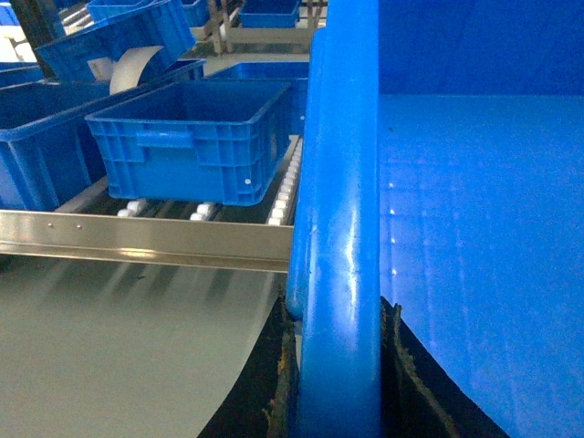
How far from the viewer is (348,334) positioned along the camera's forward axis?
0.074m

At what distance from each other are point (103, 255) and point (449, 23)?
2.189ft

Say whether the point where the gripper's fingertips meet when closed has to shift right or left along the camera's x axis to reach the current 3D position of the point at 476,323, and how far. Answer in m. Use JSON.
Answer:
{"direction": "right", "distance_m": 0.099}

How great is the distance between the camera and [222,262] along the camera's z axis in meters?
0.679

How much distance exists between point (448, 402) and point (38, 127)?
786 mm

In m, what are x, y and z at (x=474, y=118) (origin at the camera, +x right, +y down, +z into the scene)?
(0.138, -0.086, 0.289)

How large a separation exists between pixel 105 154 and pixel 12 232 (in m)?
0.227

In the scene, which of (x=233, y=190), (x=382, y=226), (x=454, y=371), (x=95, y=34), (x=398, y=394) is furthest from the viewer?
(x=95, y=34)

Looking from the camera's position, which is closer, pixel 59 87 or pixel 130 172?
pixel 130 172

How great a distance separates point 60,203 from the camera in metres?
0.704

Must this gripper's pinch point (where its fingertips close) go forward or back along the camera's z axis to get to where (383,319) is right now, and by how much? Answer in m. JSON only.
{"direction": "back", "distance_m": 0.020}

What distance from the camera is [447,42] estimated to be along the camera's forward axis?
27.1 centimetres

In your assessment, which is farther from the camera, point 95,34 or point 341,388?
point 95,34

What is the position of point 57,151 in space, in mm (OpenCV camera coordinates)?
(-461, -144, 694)

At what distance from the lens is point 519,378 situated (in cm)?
20.3

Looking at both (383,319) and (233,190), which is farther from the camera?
(233,190)

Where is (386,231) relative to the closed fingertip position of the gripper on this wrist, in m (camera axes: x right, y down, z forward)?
(0.050, -0.020, 0.148)

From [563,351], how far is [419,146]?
16.2cm

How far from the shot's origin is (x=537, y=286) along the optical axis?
0.230 metres

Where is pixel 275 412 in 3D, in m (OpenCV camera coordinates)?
(-0.004, 0.031, 0.062)

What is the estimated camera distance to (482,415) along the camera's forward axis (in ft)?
0.198

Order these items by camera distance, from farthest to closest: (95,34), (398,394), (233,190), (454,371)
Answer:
1. (95,34)
2. (233,190)
3. (454,371)
4. (398,394)

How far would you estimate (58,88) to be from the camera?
3.409 feet

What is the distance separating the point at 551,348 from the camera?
8.26 inches

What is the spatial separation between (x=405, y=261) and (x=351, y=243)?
0.551ft

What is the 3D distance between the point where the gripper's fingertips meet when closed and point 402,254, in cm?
15.2

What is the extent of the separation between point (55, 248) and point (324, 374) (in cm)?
78.4
